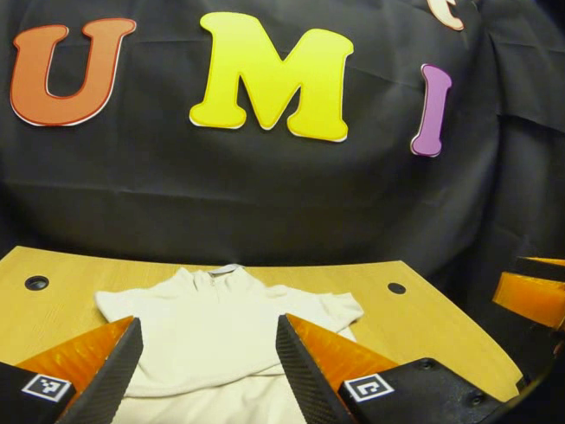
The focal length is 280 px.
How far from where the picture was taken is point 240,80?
1.640 feet

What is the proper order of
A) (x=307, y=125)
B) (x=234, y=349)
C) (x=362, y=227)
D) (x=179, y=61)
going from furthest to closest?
(x=362, y=227)
(x=307, y=125)
(x=179, y=61)
(x=234, y=349)

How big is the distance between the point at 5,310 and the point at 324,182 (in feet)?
2.342

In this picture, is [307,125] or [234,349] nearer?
[234,349]

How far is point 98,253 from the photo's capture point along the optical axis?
53.9cm

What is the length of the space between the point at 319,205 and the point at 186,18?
1.866 ft

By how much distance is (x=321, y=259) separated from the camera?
721 mm

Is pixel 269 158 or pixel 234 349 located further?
pixel 269 158

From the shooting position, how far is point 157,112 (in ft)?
1.574

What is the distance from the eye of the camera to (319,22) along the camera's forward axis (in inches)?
19.90

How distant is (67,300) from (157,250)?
25.9cm

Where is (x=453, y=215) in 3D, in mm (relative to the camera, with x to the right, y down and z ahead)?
(609, 15, 838)

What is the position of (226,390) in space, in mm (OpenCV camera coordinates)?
(-52, 248, 268)

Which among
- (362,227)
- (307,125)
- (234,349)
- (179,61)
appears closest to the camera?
(234,349)

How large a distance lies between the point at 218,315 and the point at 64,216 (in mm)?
430

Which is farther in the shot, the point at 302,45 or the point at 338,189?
the point at 338,189

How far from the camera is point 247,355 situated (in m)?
0.345

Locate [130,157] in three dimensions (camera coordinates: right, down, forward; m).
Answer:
(-0.307, -0.128, 0.494)

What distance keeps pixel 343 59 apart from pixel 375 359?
0.650 metres

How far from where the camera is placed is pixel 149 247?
22.61 inches

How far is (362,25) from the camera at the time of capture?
54.1 centimetres

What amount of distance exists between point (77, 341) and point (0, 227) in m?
0.685

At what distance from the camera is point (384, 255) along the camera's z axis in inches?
31.11
